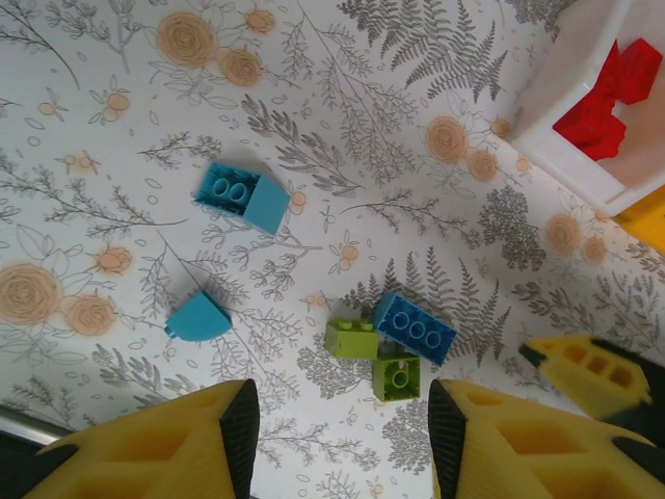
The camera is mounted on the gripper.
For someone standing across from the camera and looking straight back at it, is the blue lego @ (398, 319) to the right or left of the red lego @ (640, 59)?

right

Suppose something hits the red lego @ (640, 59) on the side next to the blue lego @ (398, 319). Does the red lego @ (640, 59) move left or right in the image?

right

